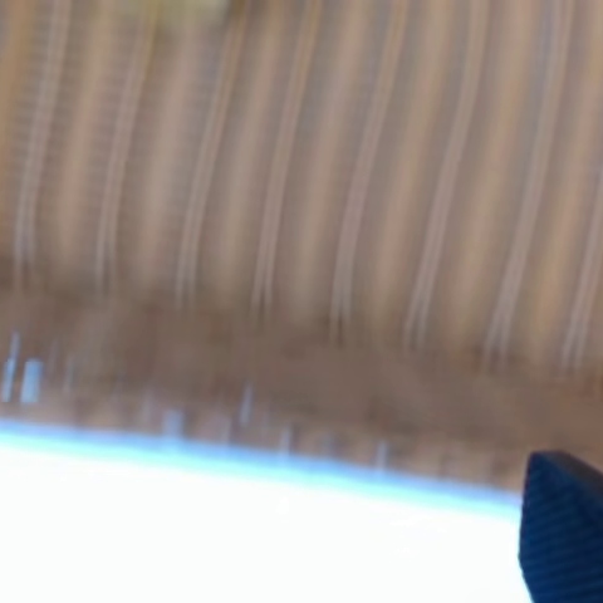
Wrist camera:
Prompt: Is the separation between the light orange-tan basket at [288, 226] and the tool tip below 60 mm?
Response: nope

